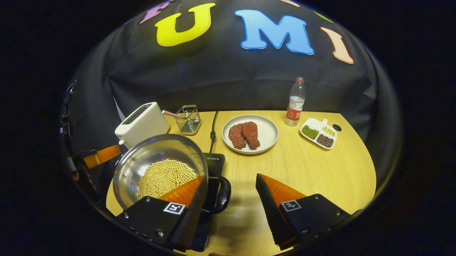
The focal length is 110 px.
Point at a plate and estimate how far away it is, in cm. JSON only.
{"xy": [268, 131], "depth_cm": 43.1}
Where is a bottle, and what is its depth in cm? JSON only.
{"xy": [298, 89], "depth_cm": 34.3}
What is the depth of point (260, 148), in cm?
37.4
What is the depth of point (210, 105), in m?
0.578
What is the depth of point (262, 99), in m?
0.527
